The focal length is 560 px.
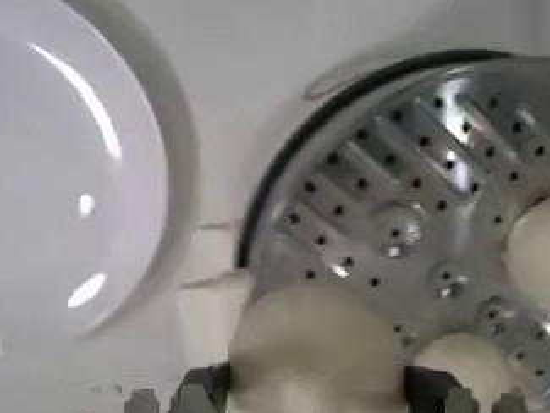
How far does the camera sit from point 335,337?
0.740 feet

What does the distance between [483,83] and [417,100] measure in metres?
0.043

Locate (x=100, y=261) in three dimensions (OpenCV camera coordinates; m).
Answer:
(-0.155, 0.049, 0.495)

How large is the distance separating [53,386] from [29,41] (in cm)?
32.0

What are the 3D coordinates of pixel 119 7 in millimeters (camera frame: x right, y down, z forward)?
(-123, -157, 453)

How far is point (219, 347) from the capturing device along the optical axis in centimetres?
32.7

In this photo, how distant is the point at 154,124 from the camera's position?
1.479 ft

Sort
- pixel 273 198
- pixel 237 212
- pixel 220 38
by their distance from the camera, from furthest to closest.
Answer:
pixel 237 212
pixel 220 38
pixel 273 198

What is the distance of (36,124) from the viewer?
0.462 meters

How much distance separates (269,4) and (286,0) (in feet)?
0.047

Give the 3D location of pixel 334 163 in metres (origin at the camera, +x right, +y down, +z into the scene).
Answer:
(0.038, -0.027, 0.357)

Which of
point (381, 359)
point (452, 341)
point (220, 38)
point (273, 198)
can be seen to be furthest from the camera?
point (220, 38)

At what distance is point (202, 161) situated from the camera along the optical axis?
49.5cm

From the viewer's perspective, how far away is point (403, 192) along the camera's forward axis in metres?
0.366

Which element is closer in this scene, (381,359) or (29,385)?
(381,359)

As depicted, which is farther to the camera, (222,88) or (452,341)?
(222,88)

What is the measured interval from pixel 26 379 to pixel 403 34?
18.75 inches

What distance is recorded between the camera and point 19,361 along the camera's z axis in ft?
1.726

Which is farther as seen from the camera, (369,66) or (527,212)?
(369,66)

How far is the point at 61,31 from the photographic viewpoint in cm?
43.2

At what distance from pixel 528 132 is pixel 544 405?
0.211 metres

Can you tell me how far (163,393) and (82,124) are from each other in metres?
0.276

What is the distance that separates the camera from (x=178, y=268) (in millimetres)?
519
